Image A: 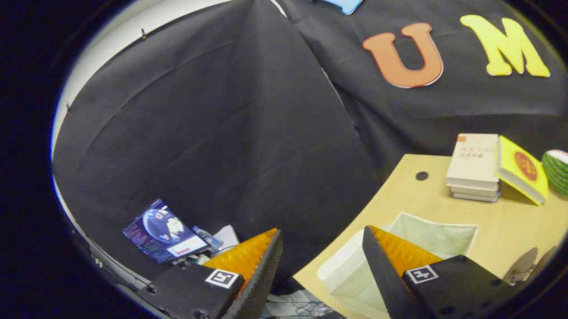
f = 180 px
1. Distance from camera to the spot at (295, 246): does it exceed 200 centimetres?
No
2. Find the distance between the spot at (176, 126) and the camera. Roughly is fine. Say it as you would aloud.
Seventy-five centimetres
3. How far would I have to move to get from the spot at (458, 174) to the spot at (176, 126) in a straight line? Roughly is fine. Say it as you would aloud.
One hundred twelve centimetres
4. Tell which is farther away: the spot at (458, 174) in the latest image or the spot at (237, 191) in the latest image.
The spot at (237, 191) in the latest image
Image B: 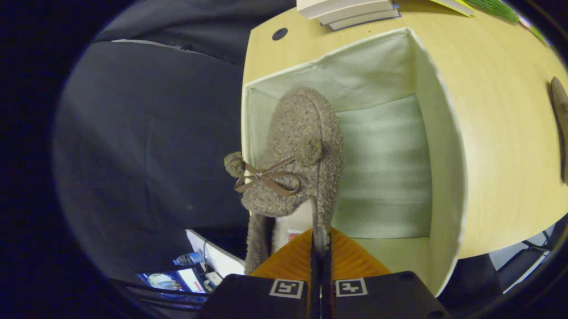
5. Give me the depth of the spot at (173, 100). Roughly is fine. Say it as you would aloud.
Sixty-one centimetres
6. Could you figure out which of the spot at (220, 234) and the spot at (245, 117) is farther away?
The spot at (220, 234)
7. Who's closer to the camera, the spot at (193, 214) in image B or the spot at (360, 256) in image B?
The spot at (360, 256) in image B
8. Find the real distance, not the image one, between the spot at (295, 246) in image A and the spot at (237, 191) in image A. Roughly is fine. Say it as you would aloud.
Fifty-three centimetres
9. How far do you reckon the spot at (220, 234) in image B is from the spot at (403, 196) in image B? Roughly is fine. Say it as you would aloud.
Ninety-three centimetres
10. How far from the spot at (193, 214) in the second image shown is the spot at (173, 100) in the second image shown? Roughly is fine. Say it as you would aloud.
Sixty centimetres
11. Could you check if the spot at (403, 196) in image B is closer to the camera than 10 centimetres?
No
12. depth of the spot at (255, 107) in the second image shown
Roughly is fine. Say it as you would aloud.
Twenty-three centimetres
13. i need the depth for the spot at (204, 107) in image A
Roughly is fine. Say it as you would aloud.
Seventy-six centimetres
